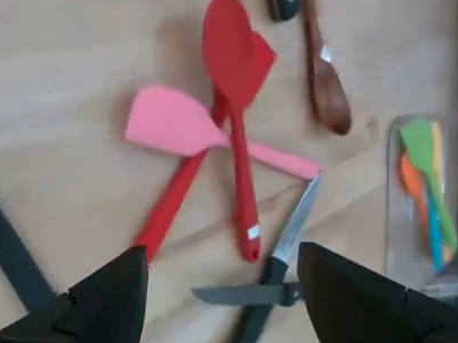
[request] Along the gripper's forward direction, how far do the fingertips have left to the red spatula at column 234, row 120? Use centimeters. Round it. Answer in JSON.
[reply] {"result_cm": 16}
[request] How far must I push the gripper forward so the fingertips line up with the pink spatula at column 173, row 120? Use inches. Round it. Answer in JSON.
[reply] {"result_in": 6}
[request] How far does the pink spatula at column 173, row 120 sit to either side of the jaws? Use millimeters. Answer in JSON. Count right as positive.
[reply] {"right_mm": -19}
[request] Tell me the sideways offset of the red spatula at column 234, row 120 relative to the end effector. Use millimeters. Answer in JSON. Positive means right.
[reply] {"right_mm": 23}
